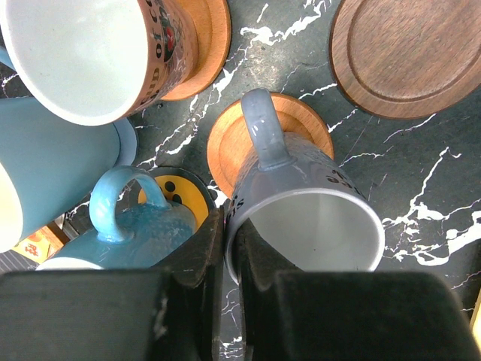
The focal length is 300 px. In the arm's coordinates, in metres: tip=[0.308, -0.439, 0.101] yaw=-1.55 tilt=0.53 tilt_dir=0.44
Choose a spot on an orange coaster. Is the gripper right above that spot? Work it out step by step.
Orange coaster: at (229, 147)
Spot straight below the gripper: (258, 167)
Offset right in the picture ~ -0.021 m
Offset up in the picture ~ 0.016 m
Picture right, in the arm's axes = (cos(yaw), sin(yaw)) = (cos(-1.55), sin(-1.55)) = (0.021, -1.000)
Picture up, in the arm's axes = (-sin(yaw), cos(yaw)) = (1.000, 0.021)
Move = offset right * picture right + offset up * picture up = -0.021 * (0.021, -1.000) + 0.016 * (1.000, 0.021) = (0.016, 0.021) m
New position = tip + move = (0.308, -0.439) + (0.016, 0.021) = (0.324, -0.418) m
Distance to move = sqrt(0.016**2 + 0.021**2) = 0.026 m
Lined up (within 0.02 m)? 0.026 >= 0.02, so no
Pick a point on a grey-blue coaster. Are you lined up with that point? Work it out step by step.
Grey-blue coaster: at (126, 144)
Spot straight below the gripper: (258, 167)
Offset right in the picture ~ -0.108 m
Offset up in the picture ~ 0.012 m
Picture right, in the arm's axes = (cos(yaw), sin(yaw)) = (cos(-1.55), sin(-1.55)) = (0.021, -1.000)
Picture up, in the arm's axes = (-sin(yaw), cos(yaw)) = (1.000, 0.021)
Move = offset right * picture right + offset up * picture up = -0.108 * (0.021, -1.000) + 0.012 * (1.000, 0.021) = (0.010, 0.108) m
New position = tip + move = (0.308, -0.439) + (0.010, 0.108) = (0.318, -0.331) m
Distance to move = sqrt(0.010**2 + 0.108**2) = 0.108 m
Lined up (within 0.02 m)? 0.108 >= 0.02, so no
